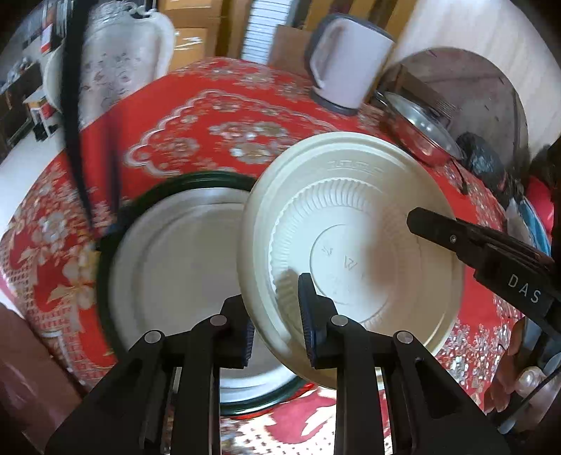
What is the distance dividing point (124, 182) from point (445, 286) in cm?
35.6

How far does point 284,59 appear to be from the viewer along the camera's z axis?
2.676 feet

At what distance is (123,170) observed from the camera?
0.779 ft

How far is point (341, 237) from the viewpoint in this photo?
0.14m

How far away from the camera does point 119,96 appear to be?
0.50m

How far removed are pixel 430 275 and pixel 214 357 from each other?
0.487 feet

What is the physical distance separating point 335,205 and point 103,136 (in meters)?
0.39

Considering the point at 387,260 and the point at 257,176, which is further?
the point at 257,176

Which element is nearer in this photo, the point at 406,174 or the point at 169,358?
the point at 169,358

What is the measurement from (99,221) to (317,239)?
9.69 inches

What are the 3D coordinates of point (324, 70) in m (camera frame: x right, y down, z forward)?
(0.102, -0.362, 0.399)

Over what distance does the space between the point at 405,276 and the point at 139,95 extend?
0.56m

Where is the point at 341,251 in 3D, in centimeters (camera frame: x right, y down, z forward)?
(4.1, 1.6, 14.1)

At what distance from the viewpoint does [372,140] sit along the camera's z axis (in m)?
0.12

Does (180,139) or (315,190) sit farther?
(180,139)

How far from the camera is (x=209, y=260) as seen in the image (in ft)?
0.48

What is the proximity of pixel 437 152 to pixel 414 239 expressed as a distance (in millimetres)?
408

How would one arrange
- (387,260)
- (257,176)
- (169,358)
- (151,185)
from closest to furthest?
(169,358)
(387,260)
(151,185)
(257,176)

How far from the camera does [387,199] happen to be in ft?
0.47

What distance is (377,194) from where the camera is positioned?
0.14 metres

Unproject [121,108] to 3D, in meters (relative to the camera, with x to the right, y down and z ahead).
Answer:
(-0.325, -0.245, 0.308)

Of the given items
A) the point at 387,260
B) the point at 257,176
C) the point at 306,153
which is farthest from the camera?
the point at 257,176

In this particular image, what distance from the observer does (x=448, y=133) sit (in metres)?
0.46
